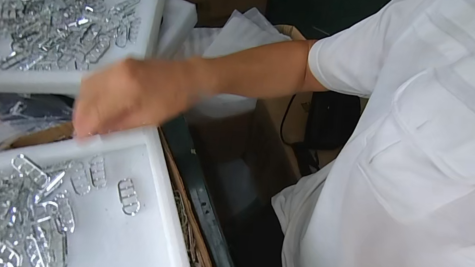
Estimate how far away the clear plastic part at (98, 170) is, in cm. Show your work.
Edge pixels: (96, 155), (99, 188)
Actual size ~ 4.7 cm
Size in pixels = sqrt((99 - 96)**2 + (188 - 155)**2) = 33 px
Focal length ~ 250 px
Distance = focal length * actual size / size in pixels = 250 * 4.7 / 33 = 35.6 cm
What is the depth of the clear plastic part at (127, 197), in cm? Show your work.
Edge pixels: (124, 178), (133, 216)
Actual size ~ 5.2 cm
Size in pixels = sqrt((133 - 124)**2 + (216 - 178)**2) = 39 px
Distance = focal length * actual size / size in pixels = 250 * 5.2 / 39 = 33.3 cm
